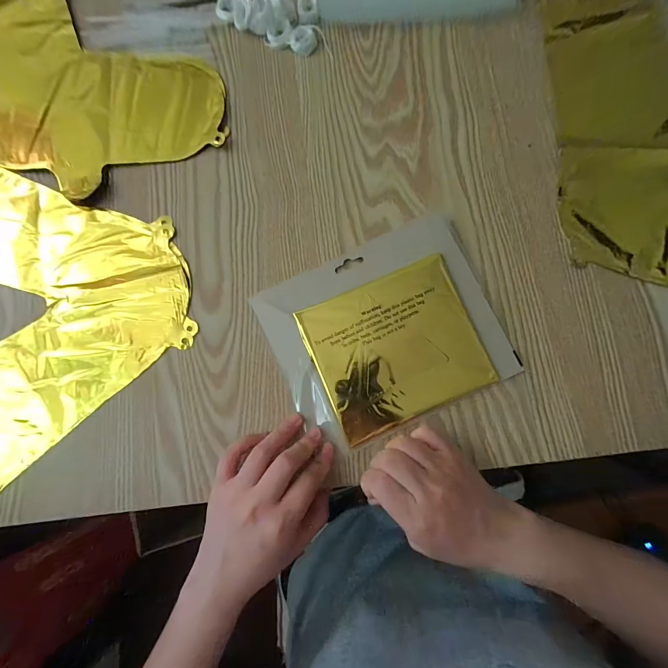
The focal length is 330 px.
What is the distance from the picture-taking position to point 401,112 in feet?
1.107

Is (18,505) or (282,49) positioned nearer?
(18,505)

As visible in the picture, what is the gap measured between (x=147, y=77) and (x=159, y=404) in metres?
0.335

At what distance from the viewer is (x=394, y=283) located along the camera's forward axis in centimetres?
29.6

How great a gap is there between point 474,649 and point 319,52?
0.531 metres

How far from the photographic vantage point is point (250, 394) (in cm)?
29.2

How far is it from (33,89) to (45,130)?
0.150 feet

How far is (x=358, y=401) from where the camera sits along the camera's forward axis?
288 mm

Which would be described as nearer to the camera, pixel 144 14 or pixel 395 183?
pixel 395 183

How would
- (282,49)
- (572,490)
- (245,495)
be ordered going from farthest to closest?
1. (572,490)
2. (282,49)
3. (245,495)

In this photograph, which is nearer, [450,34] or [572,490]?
[450,34]

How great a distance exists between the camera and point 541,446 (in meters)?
0.281

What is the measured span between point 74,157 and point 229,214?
0.533 feet

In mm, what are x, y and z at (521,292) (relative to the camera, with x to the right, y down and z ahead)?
(171, -38, 304)

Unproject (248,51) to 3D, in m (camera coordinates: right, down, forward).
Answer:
(-0.089, -0.297, 0.349)

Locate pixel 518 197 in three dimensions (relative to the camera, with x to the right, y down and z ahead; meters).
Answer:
(0.178, -0.131, 0.320)

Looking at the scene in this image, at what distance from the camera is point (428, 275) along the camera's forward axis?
0.297 meters

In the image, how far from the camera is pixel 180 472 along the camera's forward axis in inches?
11.11

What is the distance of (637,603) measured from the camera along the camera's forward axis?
0.257m

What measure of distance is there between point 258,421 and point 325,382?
0.221ft

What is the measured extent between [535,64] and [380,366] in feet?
1.164

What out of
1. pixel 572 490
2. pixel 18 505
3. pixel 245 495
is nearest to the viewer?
pixel 245 495

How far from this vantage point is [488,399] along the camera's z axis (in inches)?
11.31
